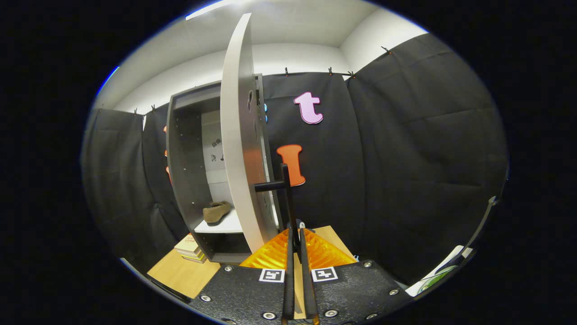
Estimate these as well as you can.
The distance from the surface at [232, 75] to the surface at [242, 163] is 9.0 cm.
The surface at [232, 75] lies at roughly 9.6 cm from the camera.
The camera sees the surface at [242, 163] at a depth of 10.6 cm.
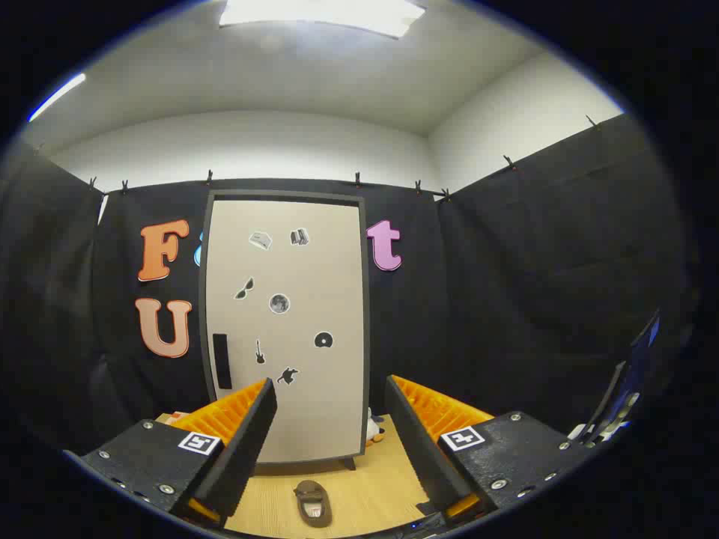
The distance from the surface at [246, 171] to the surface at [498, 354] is 180.9 cm.
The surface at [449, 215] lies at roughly 125.6 cm from the camera.
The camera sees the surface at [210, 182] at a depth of 103.3 cm.
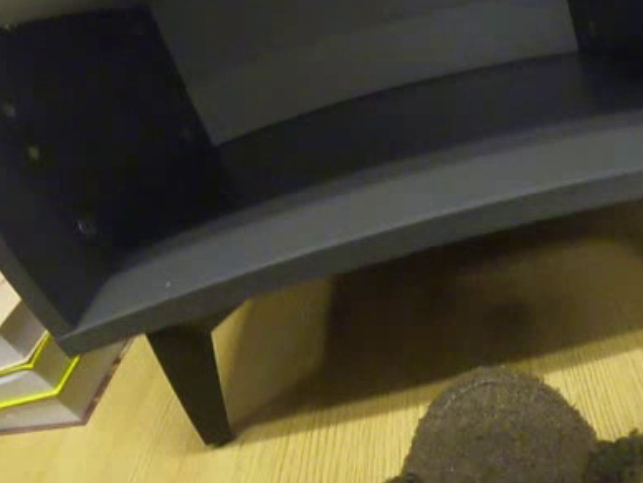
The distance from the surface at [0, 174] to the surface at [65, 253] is 5.7 cm.
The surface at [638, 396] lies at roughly 20.3 cm from the camera.
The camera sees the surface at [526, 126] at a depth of 25.1 cm.
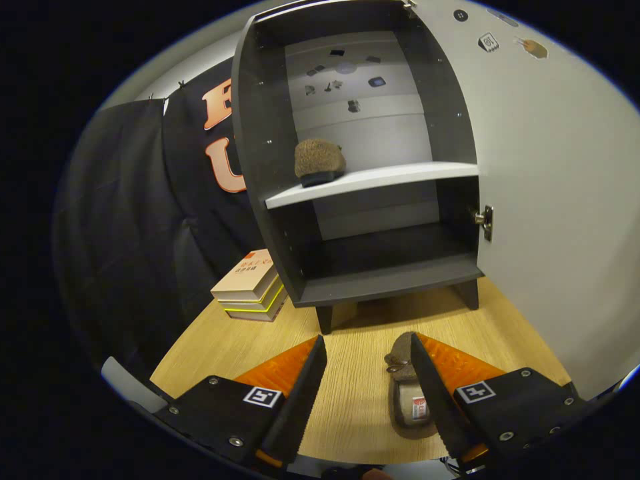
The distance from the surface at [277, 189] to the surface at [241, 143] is 11.1 cm.
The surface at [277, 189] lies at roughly 34.5 cm from the camera.
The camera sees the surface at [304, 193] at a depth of 29.1 cm.
